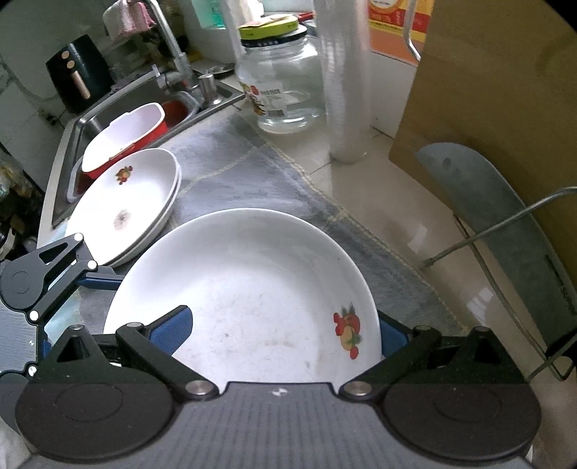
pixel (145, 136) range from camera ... 41 cm
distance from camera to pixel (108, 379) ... 5 cm
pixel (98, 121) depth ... 73 cm
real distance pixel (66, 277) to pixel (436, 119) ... 29 cm
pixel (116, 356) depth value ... 8 cm
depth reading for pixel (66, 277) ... 15 cm
